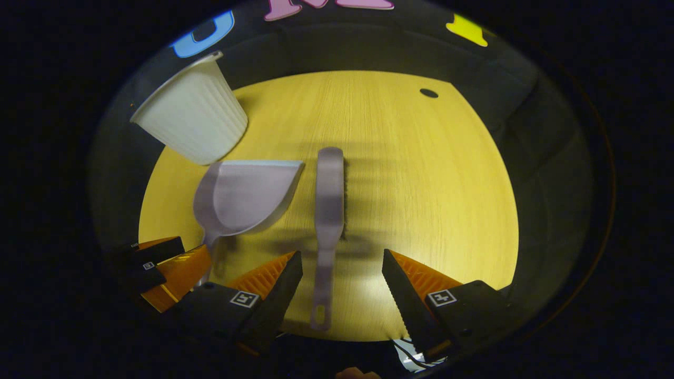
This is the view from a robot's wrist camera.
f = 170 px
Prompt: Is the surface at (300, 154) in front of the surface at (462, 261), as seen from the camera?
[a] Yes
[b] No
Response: b

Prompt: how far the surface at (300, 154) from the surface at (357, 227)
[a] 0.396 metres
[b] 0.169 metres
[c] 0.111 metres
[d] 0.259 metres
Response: b

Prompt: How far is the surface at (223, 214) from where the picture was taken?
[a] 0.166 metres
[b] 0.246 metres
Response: b

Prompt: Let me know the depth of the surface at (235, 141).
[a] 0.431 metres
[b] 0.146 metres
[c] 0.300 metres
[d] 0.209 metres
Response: c

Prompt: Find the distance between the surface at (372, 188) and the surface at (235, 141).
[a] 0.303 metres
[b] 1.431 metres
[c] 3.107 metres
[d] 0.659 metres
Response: a

